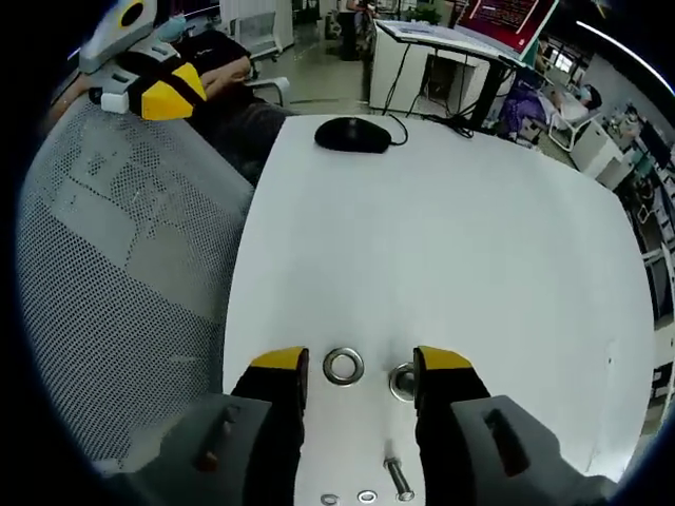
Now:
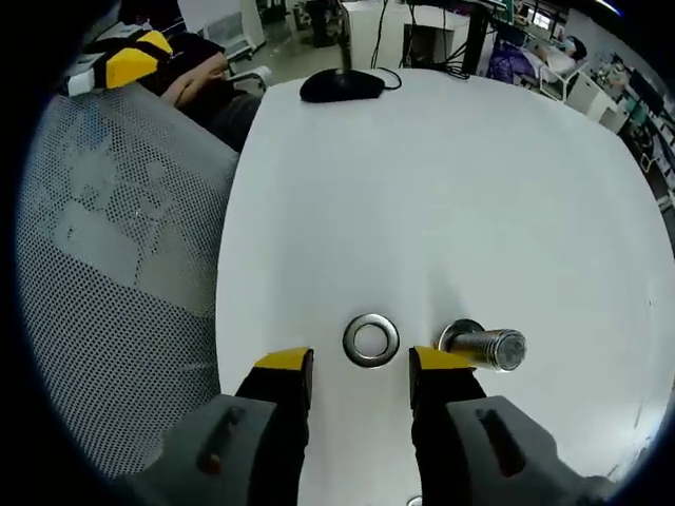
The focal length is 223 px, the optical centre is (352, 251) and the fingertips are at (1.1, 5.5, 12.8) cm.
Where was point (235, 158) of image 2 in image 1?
[251, 192]
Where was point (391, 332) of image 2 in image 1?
[358, 362]
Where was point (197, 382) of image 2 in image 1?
[185, 373]
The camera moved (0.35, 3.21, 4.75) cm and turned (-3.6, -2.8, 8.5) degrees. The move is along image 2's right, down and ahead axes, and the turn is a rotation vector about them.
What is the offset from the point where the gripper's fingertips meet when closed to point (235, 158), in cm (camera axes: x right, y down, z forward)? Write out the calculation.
Match in image 1: (251, 192)
Lens distortion: too large to triangulate
Depth ≈ 22.1 cm
Right of the camera ≈ -13.8 cm
Down from the camera ≈ -11.0 cm
From the fingertips = (right, down, depth) − fingertips = (-13.8, -11.0, 22.1) − (1.1, 5.5, 12.8) = (-14.9, -16.5, 9.3) cm
Would the fingertips close on that exact spot? no
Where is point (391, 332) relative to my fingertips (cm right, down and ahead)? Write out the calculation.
Match in image 1: (358, 362)
Lens distortion: too large to triangulate
Depth ≈ 13.9 cm
Right of the camera ≈ 2.6 cm
Down from the camera ≈ 5.4 cm
From the fingertips = (right, down, depth) − fingertips = (2.6, 5.4, 13.9) − (1.1, 5.5, 12.8) = (1.5, -0.1, 1.1) cm
Would the fingertips close on that exact spot? maybe
